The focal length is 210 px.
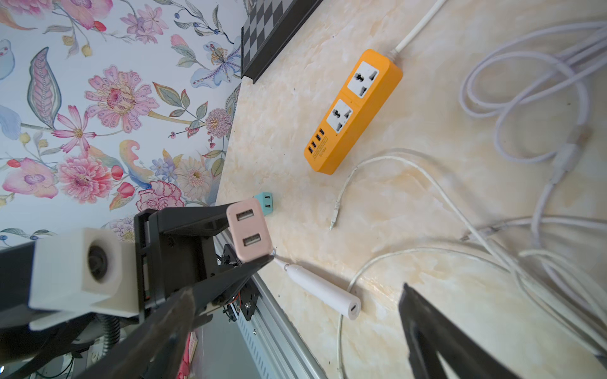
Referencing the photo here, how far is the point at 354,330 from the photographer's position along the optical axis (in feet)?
0.88

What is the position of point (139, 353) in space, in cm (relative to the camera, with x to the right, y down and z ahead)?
(-4.6, 4.7, 6.2)

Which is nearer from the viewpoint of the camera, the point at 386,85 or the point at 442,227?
the point at 442,227

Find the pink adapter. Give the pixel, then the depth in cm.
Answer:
[249, 230], 14.9 cm

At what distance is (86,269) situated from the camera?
0.334ft

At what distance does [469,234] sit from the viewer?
189 mm

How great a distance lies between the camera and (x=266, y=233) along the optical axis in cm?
15.1

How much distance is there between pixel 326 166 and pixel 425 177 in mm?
126

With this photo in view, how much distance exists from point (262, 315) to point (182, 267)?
1.063 feet

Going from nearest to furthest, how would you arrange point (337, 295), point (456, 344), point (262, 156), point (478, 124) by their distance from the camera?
1. point (456, 344)
2. point (478, 124)
3. point (337, 295)
4. point (262, 156)

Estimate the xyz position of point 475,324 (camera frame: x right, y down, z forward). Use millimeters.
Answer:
(152, 114, 180)

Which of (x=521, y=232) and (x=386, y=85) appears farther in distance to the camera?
(x=386, y=85)

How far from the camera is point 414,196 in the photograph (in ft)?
0.75

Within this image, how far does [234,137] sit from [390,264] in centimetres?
56.0

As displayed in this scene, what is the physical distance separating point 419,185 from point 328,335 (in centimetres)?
22.9

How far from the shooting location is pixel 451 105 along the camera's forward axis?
0.695ft

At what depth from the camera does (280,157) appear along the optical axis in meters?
0.44

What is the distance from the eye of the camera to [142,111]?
591mm
